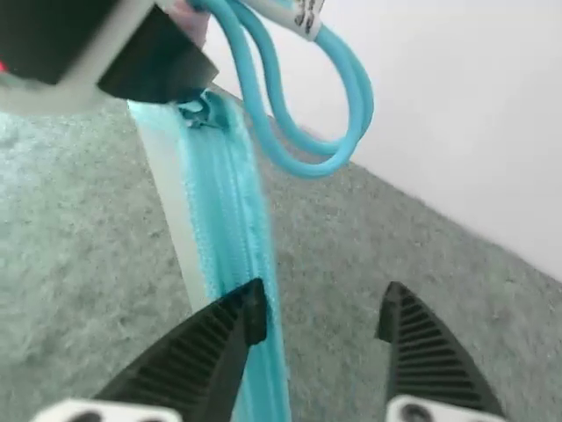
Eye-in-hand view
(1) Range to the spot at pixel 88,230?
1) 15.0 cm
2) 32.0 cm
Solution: 2
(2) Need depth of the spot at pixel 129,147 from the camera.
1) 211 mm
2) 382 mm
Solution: 2
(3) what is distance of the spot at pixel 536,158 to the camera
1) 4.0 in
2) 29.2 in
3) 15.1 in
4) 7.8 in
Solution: 3
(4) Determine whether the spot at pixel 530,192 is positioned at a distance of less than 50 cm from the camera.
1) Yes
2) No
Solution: 1
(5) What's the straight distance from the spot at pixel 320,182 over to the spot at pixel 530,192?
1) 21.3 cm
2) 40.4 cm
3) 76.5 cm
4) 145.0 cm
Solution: 1
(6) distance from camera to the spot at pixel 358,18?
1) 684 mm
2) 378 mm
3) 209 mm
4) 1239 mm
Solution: 2
